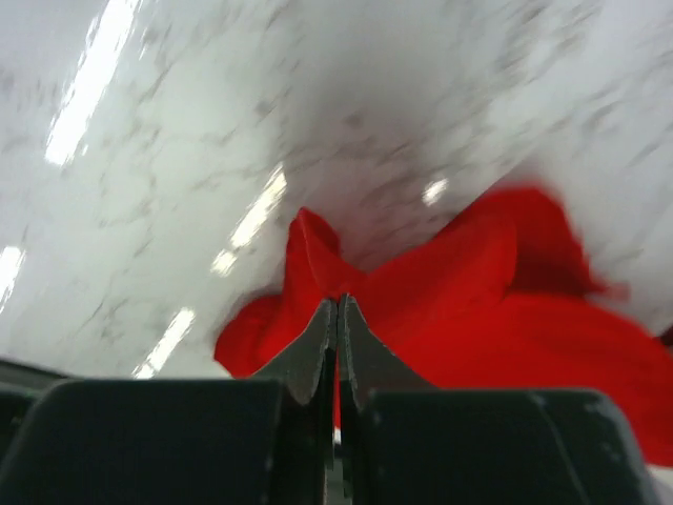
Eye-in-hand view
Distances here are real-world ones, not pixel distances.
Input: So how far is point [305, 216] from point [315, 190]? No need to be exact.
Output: 21 mm.
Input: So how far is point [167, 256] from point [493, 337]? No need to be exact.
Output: 302 mm.
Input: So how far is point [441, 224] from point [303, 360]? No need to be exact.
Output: 287 mm.
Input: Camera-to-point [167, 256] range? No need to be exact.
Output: 309 mm.
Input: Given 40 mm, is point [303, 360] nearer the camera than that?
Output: No.
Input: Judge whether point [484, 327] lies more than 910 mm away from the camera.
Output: No.
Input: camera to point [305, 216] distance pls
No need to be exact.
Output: 314 mm.
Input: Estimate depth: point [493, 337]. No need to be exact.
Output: 397 mm.
